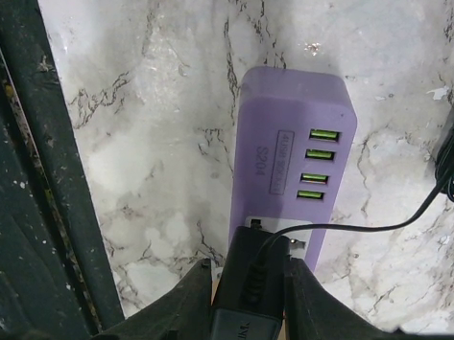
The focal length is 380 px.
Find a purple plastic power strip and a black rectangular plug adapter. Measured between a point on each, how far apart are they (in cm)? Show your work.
Purple plastic power strip: pixel (287, 103), depth ≈ 14.6 cm
Black rectangular plug adapter: pixel (246, 325), depth ≈ 13.6 cm
Gap in the image plane ≈ 8.4 cm
Depth gap = 14.6 − 13.6 = 1.0 cm
Straight-line distance = √(gap in the image plane² + depth gap²) = √(8.4² + 1.0²) = 8.5 cm
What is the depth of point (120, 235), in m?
0.232
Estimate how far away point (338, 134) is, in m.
0.157
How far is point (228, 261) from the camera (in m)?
0.153
